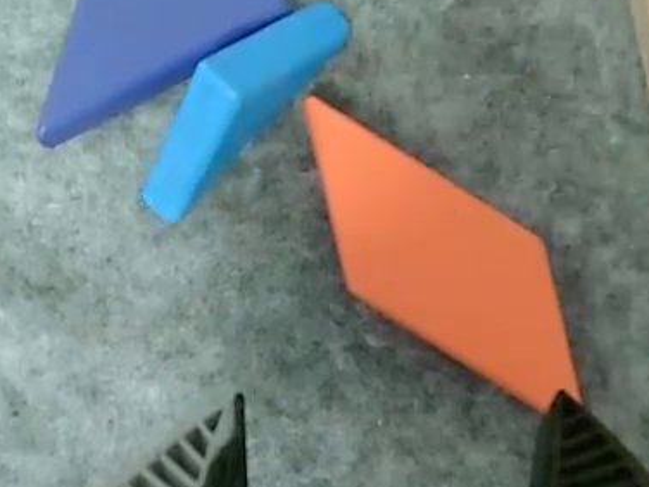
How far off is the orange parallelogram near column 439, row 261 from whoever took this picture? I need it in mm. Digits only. 135
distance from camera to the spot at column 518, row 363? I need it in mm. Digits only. 133
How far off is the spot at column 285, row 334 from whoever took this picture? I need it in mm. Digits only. 145
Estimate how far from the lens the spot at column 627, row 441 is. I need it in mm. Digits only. 141
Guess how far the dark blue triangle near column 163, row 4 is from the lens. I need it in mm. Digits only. 138
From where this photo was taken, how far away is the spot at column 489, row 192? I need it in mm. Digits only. 144
